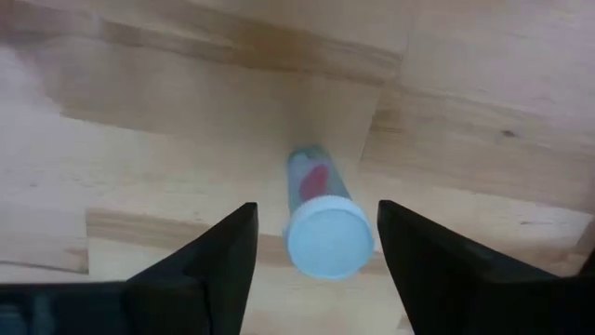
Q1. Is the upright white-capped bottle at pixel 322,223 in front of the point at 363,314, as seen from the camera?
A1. yes

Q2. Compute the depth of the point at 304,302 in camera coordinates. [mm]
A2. 179 mm

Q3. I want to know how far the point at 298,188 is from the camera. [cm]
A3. 11 cm

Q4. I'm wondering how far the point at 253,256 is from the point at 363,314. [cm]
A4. 12 cm

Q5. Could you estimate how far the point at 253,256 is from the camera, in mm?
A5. 97 mm

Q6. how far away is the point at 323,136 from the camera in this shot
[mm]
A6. 143 mm

